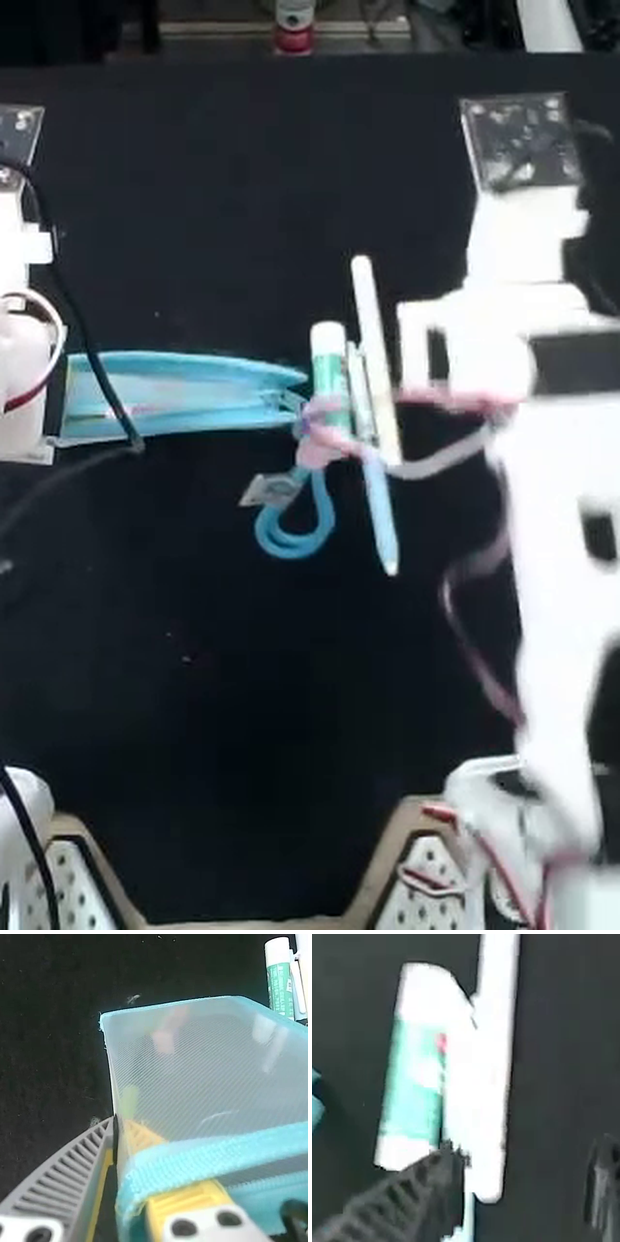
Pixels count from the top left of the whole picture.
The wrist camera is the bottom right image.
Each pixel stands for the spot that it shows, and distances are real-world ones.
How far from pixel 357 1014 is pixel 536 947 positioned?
0.08m

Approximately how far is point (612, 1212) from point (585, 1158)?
13.4 cm

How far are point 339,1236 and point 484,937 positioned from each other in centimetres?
17.0

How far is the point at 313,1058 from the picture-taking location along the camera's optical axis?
25.5 centimetres

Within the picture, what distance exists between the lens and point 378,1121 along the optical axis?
0.25m

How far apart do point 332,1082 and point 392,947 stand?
0.200ft

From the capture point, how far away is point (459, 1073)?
9.72 inches

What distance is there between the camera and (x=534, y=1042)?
243 millimetres

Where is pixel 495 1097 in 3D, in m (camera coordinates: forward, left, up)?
(0.243, -0.012, -0.004)

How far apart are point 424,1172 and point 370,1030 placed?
140mm

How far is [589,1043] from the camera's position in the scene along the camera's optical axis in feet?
0.79

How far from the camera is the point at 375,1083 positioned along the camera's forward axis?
251 millimetres

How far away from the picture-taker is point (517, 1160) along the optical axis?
0.24 m

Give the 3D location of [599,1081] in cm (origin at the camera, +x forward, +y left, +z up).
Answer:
(23.9, -5.3, 0.3)

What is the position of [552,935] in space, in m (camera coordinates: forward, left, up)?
(0.245, -0.035, 0.062)

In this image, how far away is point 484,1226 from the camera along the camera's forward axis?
241 mm

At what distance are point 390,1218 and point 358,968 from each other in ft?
0.55

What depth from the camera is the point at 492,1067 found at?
0.800ft
